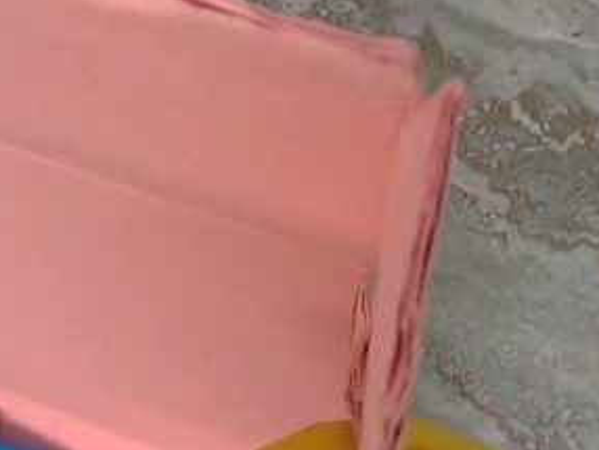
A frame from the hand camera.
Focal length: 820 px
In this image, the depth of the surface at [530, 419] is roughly 0.224 m.
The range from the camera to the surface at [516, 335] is 0.229 m.
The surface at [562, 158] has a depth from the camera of 0.236 m.
